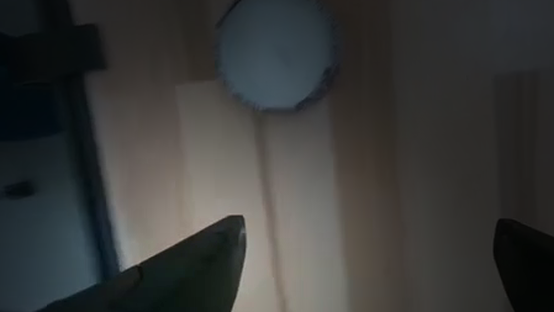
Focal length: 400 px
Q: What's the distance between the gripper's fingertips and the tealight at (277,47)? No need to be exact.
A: 106 mm
